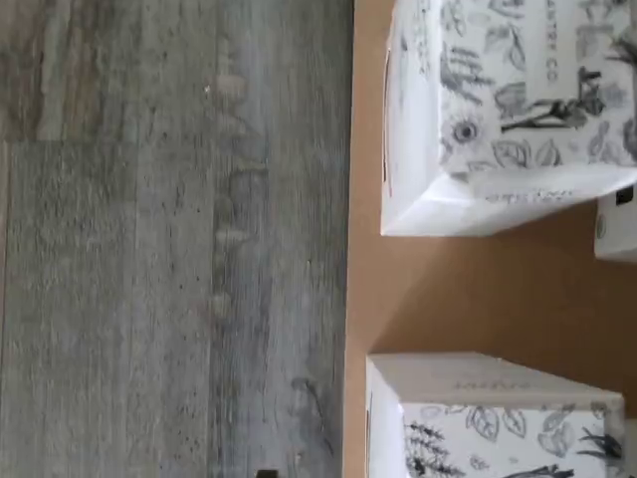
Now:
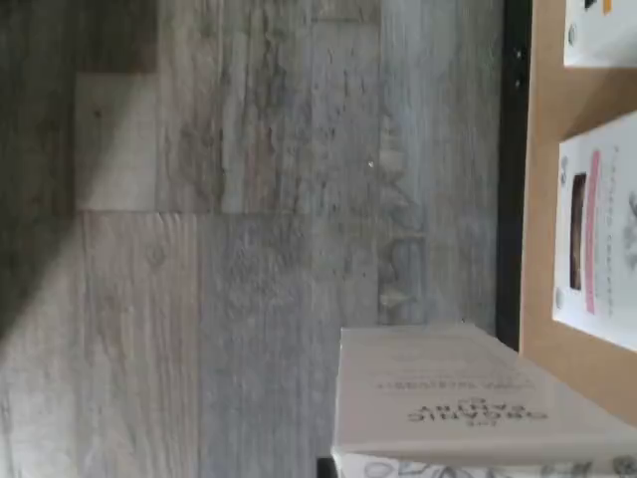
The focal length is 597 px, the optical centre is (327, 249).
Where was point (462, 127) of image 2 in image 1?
[307, 52]
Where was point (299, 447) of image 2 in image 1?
[116, 409]
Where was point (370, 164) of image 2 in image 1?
[207, 89]
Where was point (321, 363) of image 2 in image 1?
[146, 310]
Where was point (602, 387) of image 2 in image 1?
[441, 311]
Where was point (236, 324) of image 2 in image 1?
[48, 264]
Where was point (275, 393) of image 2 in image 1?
[90, 345]
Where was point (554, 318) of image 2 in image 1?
[382, 229]
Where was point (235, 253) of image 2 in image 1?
[50, 184]
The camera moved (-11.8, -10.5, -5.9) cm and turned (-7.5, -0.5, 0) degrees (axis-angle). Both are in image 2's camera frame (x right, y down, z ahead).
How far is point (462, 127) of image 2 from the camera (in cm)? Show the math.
Same point in image 1: (307, 52)
Lens distortion: small
With the camera's turn undone = (307, 52) rotated by (7.5, 0.5, 0) degrees = (311, -39)
Shift in y = -39 - 127 = -166 px
Pixels from centre = -39 - 249 = -288 px
Depth = (focal length * move down - pixels from centre * move ahead) / shift = (597 * (-10.5) - (-288) * (-5.9)) / (-166) = (-6268.5 - 1699.2) / (-166) = -7967.7 / (-166) = 48.0 cm
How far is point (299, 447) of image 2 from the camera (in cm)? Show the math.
Same point in image 1: (116, 409)
Lens distortion: small
With the camera's turn undone = (116, 409) rotated by (7.5, 0.5, 0) degrees = (127, 327)
Shift in x = 127 - 299 = -172 px
Pixels from centre = 127 - 327 = -200 px
Depth = (focal length * move right - pixels from centre * move ahead) / shift = (597 * (-11.8) - (-200) * (-5.9)) / (-172) = (-7044.6 - 1180) / (-172) = -8224.6 / (-172) = 47.8 cm
